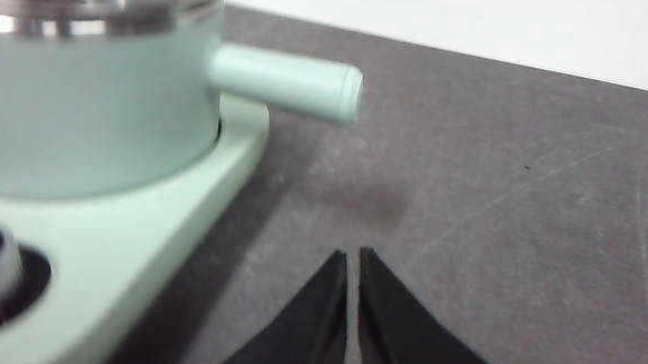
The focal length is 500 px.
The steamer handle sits 15 cm from the gripper's fingertips.
